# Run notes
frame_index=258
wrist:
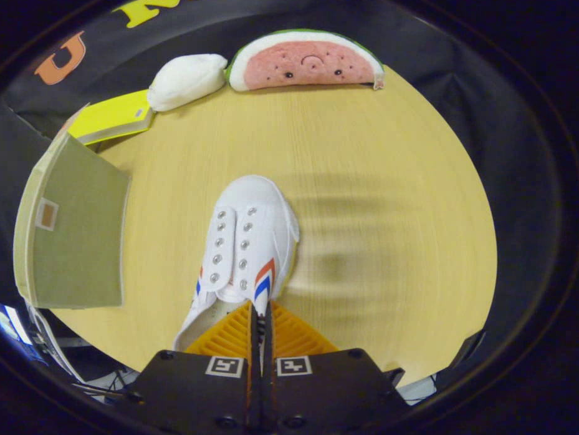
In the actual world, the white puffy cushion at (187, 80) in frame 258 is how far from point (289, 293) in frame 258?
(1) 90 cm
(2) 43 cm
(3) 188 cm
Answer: 2
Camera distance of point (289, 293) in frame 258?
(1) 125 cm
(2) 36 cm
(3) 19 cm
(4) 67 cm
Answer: 3
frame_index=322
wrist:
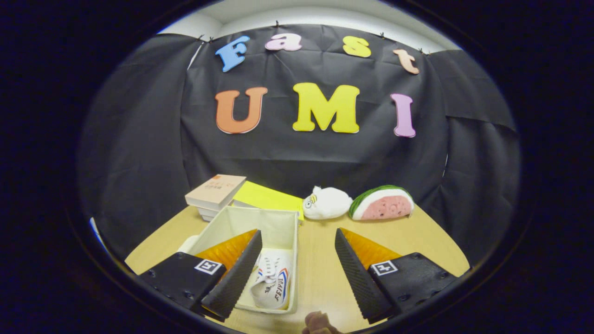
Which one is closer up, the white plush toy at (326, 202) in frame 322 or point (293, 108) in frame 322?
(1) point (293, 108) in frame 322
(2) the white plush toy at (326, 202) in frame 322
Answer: 2
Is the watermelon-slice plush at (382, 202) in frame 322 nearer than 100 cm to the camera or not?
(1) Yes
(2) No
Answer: 1
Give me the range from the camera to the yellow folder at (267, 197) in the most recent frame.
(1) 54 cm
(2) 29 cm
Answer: 1
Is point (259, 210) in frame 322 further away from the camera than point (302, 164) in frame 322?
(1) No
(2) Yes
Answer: 1
